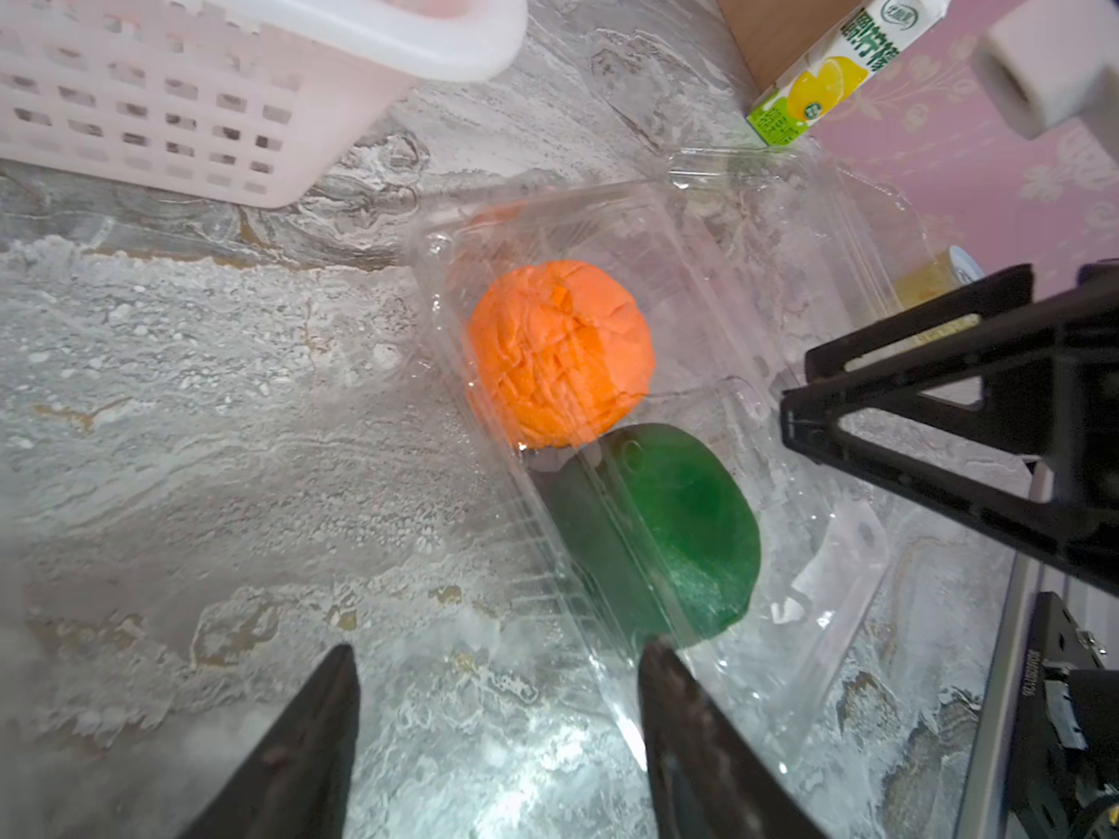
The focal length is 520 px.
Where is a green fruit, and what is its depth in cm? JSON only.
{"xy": [652, 509], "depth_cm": 16.0}
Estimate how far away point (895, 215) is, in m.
0.578
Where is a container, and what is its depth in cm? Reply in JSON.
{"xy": [631, 229], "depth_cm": 31.0}
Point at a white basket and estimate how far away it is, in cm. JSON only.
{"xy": [188, 57], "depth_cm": 11.8}
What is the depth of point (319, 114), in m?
0.140
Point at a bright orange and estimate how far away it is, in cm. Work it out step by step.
Pixel: (560, 331)
Edges: (521, 267), (603, 431)
Apparent span = √((603 - 521)² + (431 - 267)²) = 183 px
Real span ≈ 5.9 cm
Distance from the camera = focal length × real span / apparent span = 520 × 5.9 / 183 = 16.8 cm
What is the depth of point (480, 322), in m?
0.176
